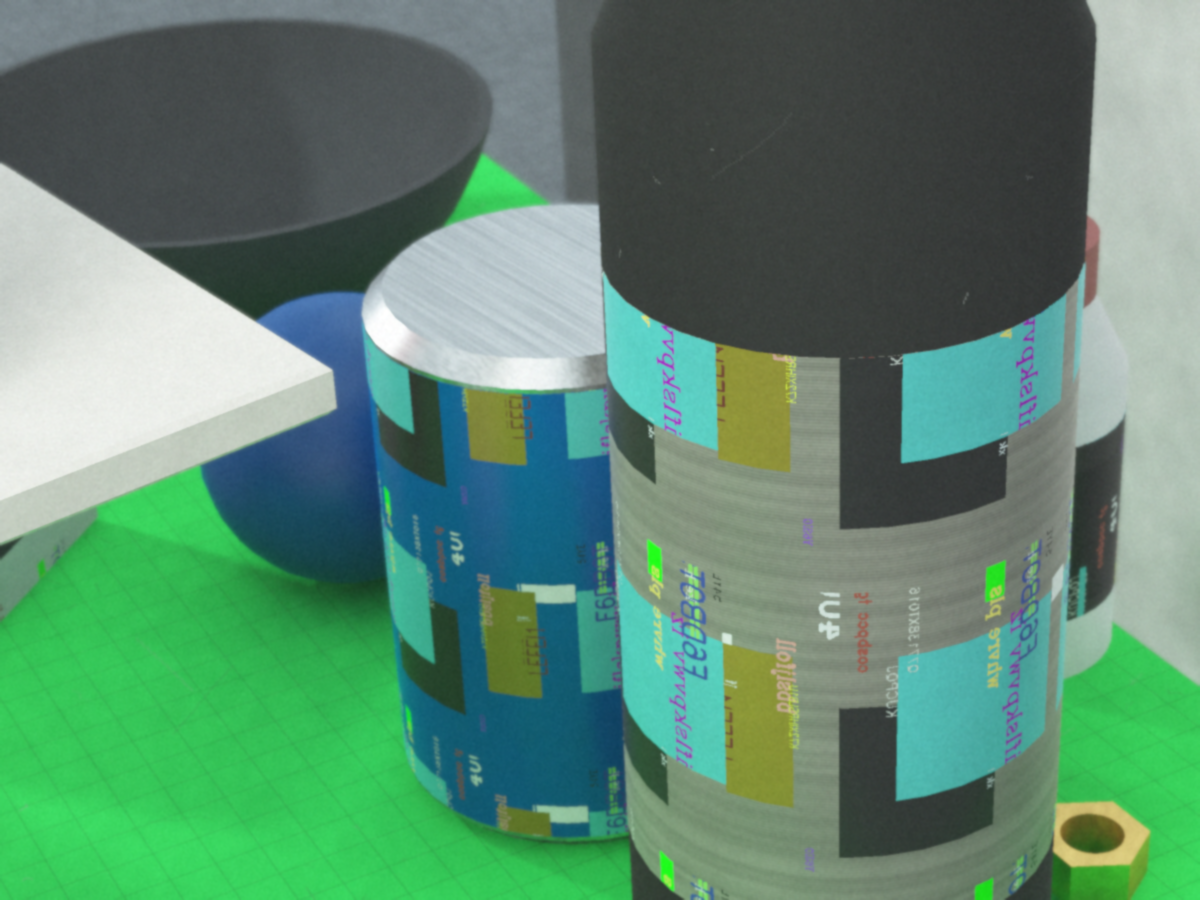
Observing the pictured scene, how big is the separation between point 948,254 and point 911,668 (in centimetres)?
7.1

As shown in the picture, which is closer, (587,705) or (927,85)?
(927,85)

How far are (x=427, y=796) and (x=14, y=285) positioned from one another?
0.19 m

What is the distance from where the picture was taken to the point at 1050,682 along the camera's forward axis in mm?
434

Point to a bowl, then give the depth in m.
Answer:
(252, 147), 0.789 m

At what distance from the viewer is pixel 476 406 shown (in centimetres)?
47.5

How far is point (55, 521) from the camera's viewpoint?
34.6cm

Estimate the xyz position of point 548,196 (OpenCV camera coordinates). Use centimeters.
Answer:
(-5.3, -26.1, 270.9)

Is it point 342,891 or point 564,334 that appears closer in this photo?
point 564,334

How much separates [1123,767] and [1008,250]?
191mm

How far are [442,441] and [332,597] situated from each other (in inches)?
5.33

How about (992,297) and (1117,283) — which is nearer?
(992,297)

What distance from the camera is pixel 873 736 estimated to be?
16.36 inches

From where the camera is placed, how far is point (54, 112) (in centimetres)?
77.2

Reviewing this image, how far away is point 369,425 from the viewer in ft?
1.88

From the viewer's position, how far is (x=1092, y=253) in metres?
0.53

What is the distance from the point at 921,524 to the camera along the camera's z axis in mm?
397

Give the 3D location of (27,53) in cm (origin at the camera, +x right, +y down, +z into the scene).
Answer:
(-68.1, -47.2, 312.9)
